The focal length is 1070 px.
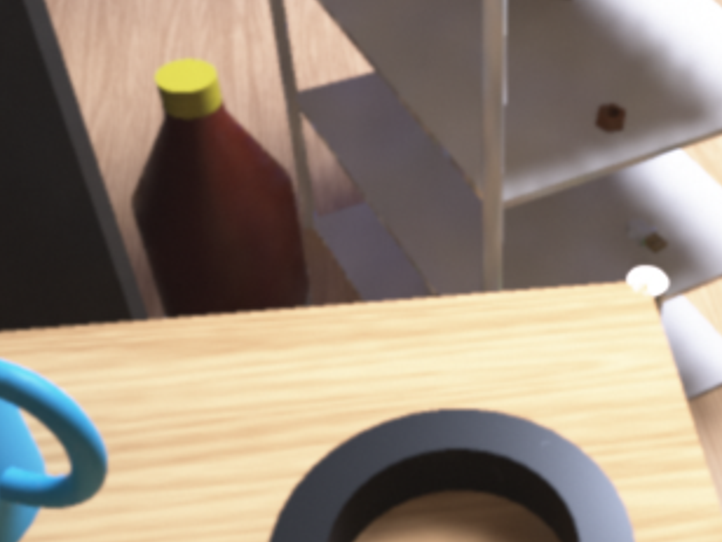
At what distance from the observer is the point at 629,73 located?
2.153 feet

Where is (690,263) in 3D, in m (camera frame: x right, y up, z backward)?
(0.226, 0.007, -0.716)

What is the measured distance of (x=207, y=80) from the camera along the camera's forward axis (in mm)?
590

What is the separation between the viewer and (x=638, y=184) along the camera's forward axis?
0.78 m

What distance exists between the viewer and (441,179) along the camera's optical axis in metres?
0.80

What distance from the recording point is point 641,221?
28.99 inches

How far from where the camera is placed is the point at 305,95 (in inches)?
34.86

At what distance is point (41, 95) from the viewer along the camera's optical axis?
0.43 meters

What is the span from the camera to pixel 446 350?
410 mm

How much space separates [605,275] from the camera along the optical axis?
0.71 metres
